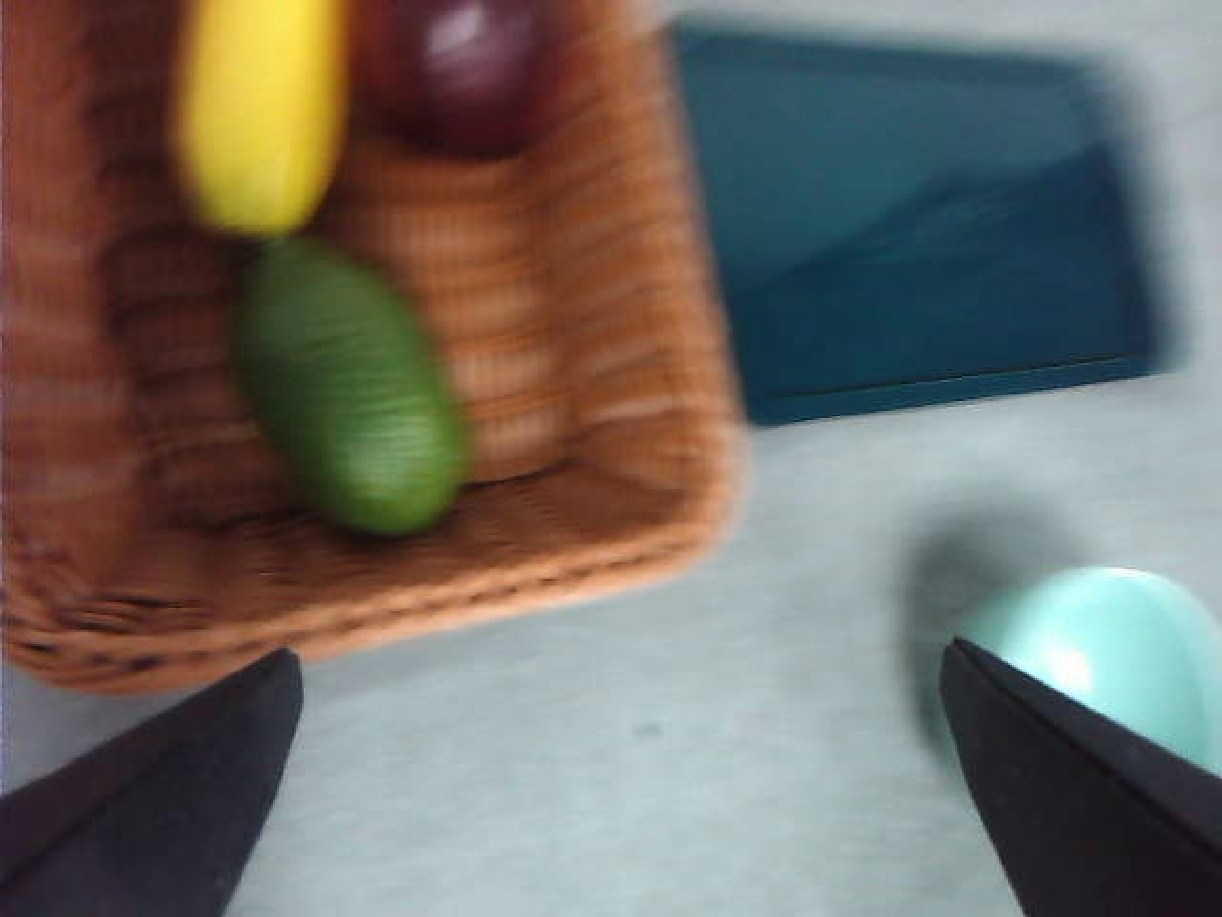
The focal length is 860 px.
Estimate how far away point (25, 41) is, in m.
0.236
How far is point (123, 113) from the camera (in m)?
0.260
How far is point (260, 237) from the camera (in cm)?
25.4
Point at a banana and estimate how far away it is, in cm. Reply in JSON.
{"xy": [258, 107], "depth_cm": 24.1}
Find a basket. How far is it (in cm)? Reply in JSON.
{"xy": [631, 490], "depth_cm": 28.0}
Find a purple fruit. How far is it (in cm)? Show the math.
Location: (470, 67)
Edge pixels: (356, 79), (541, 79)
Size in the image = 541 - 356 = 185 px
True size ~ 5.3 cm
Distance from the camera = focal length * true size / size in the image = 860 * 5.3 / 185 = 24.6 cm
